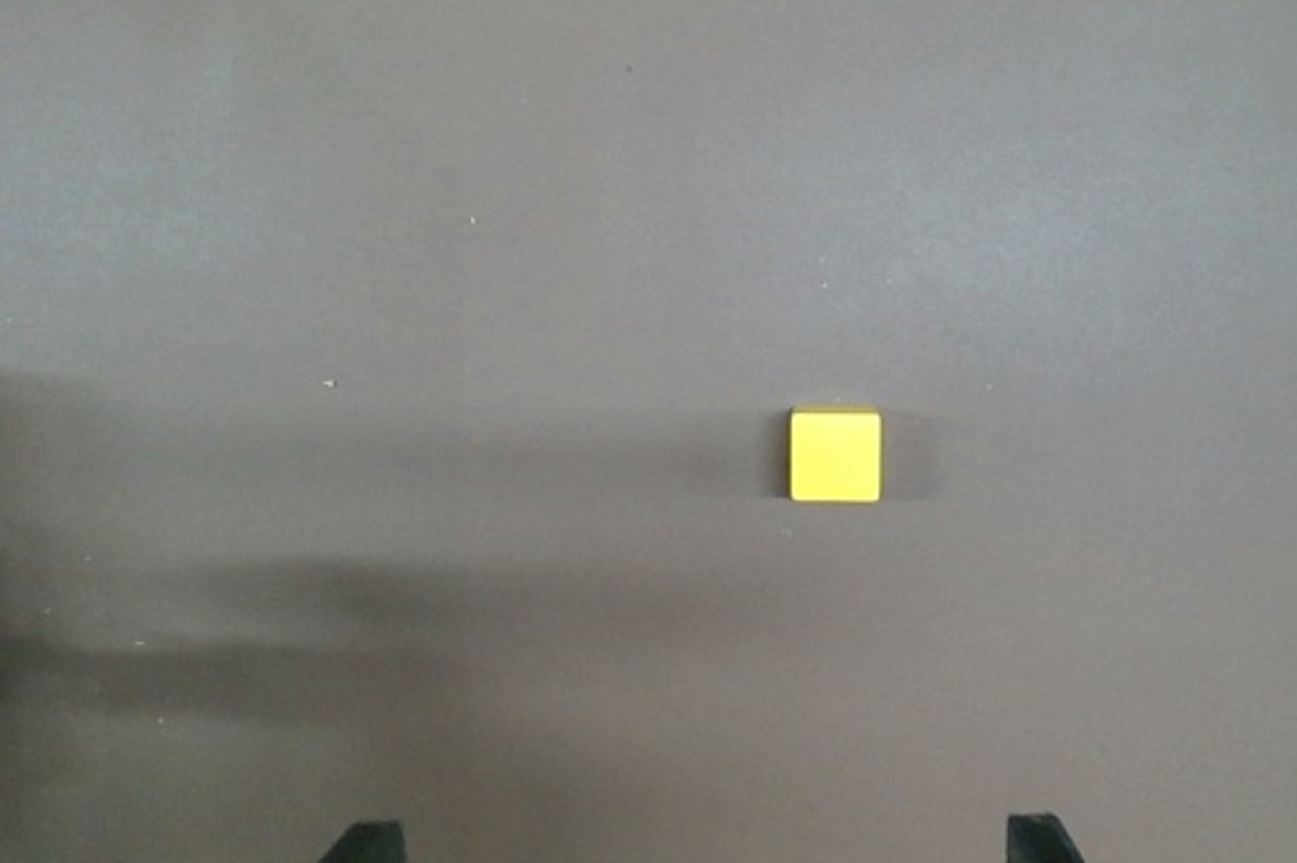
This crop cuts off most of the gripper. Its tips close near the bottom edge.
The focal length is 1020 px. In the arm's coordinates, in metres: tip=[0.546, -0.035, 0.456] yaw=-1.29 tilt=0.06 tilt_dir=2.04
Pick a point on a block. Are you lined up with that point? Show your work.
Block: pixel (840, 459)
Spot straight below the gripper: (794, 475)
Error right in the picture ≈ 0.026 m
Error up in the picture ≈ 0.009 m
Picture right, in the arm's axes = (cos(yaw), sin(yaw)) = (cos(-1.29), sin(-1.29)) = (0.277, -0.961)
Picture up, in the arm's axes = (-sin(yaw), cos(yaw)) = (0.961, 0.277)
Move = error right × picture right + error up × picture up = 0.026 × (0.277, -0.961) + 0.009 × (0.961, 0.277) = (0.016, -0.022) m
Target = tip + move = (0.546, -0.035) + (0.016, -0.022) = (0.562, -0.057) m
Distance to move = √(0.016² + (-0.022)²) = 0.027 m
Lined up (within 0.02 m)? 0.027 ≥ 0.02, so no
